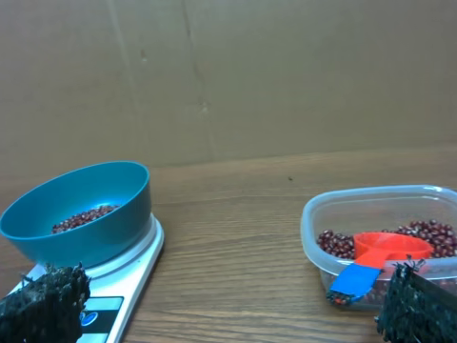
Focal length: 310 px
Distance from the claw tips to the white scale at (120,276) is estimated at 293 millimeters.
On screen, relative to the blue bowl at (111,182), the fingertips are lower.
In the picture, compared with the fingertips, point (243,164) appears higher.
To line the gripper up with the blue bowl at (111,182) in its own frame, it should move 184 millimeters to the left and 127 millimeters down.
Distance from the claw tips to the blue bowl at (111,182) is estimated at 390 millimeters.
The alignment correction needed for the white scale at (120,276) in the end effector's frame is 134 millimeters to the left and 179 millimeters down.
